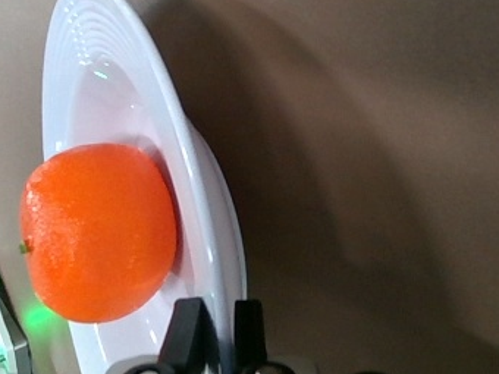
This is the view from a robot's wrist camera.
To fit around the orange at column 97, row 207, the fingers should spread 2.2 inches.
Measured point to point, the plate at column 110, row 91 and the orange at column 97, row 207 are 2.0 inches apart.
